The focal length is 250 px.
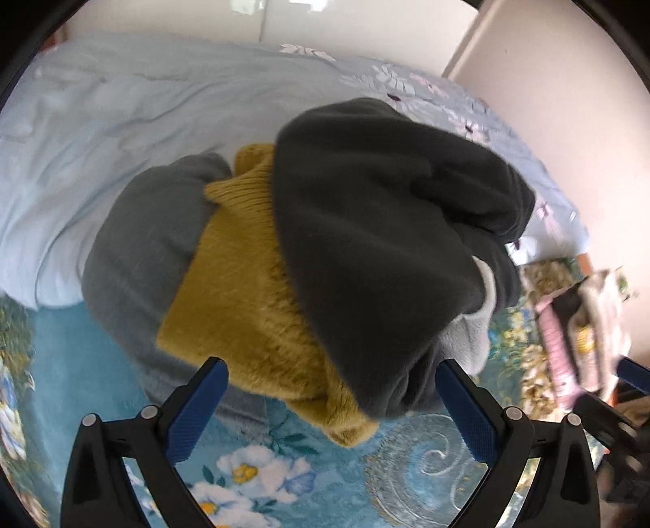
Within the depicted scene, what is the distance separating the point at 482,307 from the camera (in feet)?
0.42

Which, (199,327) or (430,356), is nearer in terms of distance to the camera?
(430,356)

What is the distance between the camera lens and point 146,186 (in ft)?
0.50

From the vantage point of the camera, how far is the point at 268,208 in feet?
0.54

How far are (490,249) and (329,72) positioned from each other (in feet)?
1.86

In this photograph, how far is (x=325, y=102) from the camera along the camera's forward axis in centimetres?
37.9

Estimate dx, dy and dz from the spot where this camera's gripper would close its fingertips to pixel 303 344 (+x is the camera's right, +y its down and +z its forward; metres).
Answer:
(-0.015, 0.003, 0.018)

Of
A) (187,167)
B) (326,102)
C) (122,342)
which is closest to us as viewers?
(122,342)

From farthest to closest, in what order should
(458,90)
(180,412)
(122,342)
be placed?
(458,90) > (122,342) > (180,412)

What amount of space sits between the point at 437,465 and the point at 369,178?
348 millimetres

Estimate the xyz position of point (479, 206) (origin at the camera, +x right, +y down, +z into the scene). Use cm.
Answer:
(14.3, -7.1, 19.7)

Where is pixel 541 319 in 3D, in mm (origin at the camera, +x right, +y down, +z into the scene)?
(434, 76, 367)

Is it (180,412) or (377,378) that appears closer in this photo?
(180,412)

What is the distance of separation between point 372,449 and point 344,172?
11.15 inches

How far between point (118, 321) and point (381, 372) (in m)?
0.18

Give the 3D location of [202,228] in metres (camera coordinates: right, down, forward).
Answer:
(-0.092, -0.039, 0.164)

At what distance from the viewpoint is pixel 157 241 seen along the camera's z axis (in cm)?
15.0

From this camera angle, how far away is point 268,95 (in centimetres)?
34.1

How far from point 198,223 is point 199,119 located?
0.25 meters

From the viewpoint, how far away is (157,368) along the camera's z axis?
146 millimetres

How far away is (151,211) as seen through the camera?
0.15 metres

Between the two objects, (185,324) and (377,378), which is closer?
(377,378)

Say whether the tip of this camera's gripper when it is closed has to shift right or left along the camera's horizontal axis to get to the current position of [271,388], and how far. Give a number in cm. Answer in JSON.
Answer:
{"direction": "left", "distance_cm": 3.6}

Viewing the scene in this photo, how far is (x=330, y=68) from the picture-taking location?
473 millimetres

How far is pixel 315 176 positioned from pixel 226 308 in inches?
4.15

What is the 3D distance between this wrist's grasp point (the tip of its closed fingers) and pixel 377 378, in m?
0.04

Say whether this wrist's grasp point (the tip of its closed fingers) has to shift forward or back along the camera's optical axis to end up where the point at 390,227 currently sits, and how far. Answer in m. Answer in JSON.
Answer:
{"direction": "forward", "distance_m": 0.029}
